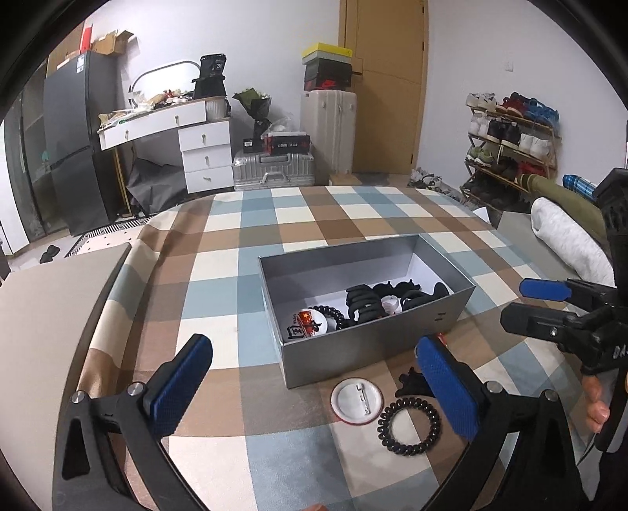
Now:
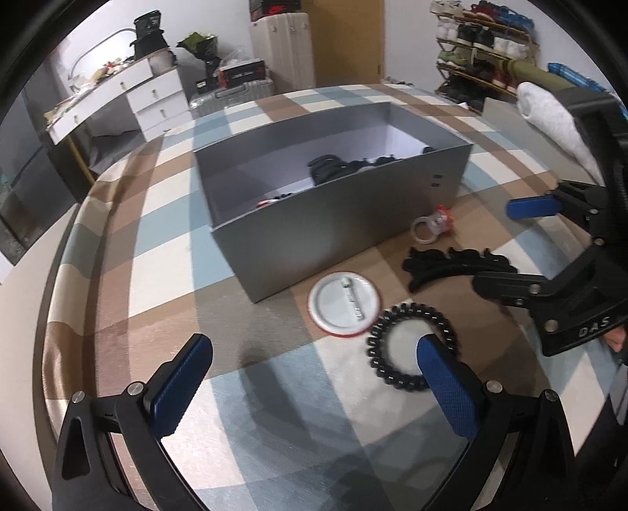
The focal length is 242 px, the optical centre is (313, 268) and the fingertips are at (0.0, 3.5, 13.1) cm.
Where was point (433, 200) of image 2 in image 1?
[435, 328]
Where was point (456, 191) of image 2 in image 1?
[457, 316]
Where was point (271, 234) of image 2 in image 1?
[318, 352]
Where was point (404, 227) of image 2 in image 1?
[409, 347]
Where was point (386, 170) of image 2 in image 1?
[402, 316]
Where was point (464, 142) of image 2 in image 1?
[469, 283]
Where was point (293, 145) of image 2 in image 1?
[334, 265]
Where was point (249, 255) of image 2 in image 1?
[299, 362]
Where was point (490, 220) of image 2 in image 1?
[479, 342]
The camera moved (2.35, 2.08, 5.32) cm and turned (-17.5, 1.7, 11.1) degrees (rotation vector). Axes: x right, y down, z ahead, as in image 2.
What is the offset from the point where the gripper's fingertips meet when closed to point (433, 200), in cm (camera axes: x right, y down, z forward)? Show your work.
Match in image 1: (435, 328)
Lens distortion: too large to triangulate
Depth by eye ~ 15.3 cm
Right of the camera ~ 8.5 cm
Down from the camera ~ -4.9 cm
From the fingertips = (right, down, depth) - fingertips = (8.5, -4.9, 15.3) - (0.0, 3.5, 13.1) = (8.5, -8.4, 2.2) cm
Would the fingertips close on that exact spot? no
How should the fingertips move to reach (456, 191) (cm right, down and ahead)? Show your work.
Match in image 1: (457, 316)
Lens distortion: too large to triangulate
Depth by eye ~ 16.3 cm
Right of the camera ~ 11.4 cm
Down from the camera ~ -6.2 cm
From the fingertips = (right, down, depth) - fingertips = (11.4, -6.2, 16.3) - (0.0, 3.5, 13.1) = (11.4, -9.7, 3.2) cm
Would the fingertips close on that exact spot? no
